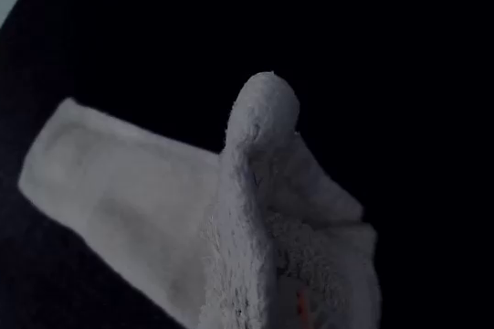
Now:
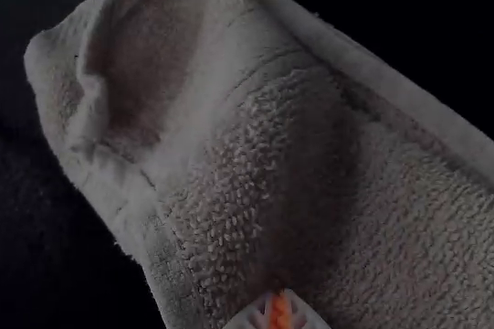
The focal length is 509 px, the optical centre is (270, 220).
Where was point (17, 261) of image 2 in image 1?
[1, 294]
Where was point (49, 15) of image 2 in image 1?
out of view
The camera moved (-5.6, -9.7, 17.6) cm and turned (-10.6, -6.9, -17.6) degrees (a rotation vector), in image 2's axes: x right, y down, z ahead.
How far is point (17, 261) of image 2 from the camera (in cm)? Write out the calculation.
In image 1: (1, 294)
Lens distortion: too large to triangulate
Estimated depth ≈ 23.5 cm
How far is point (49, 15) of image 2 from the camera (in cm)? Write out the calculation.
In image 1: out of view, so can't triangulate
Estimated depth ≈ 29.5 cm
